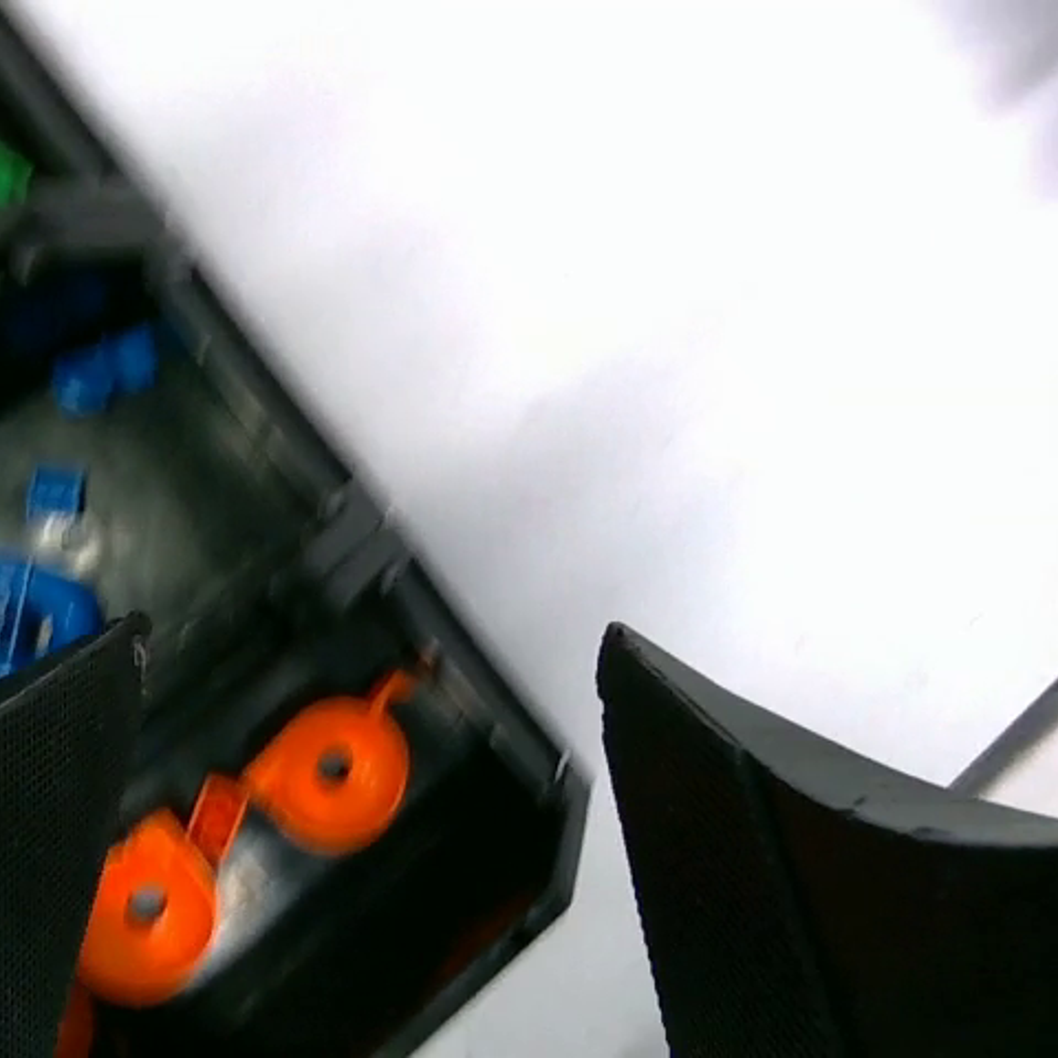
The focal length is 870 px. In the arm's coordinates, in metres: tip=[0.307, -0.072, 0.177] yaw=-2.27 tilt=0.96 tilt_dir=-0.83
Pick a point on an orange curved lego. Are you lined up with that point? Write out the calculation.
Orange curved lego: pixel (153, 909)
Where the gripper would land if lowered straight down: (320, 620)
Error right in the picture: about -0.047 m
Error up in the picture: about -0.097 m
Picture right, in the arm's axes = (cos(yaw), sin(yaw)) = (cos(-2.27), sin(-2.27)) = (-0.644, -0.765)
Picture up, in the arm's axes = (-sin(yaw), cos(yaw)) = (0.765, -0.644)
Move = error right * picture right + error up * picture up = -0.047 * (-0.644, -0.765) + (-0.097) * (0.765, -0.644) = (-0.044, 0.098) m
Target = tip + move = (0.307, -0.072) + (-0.044, 0.098) = (0.263, 0.026) m
Distance to move = sqrt((-0.044)^2 + 0.098^2) = 0.107 m
Lined up (within 0.02 m)? 0.107 >= 0.02, so no
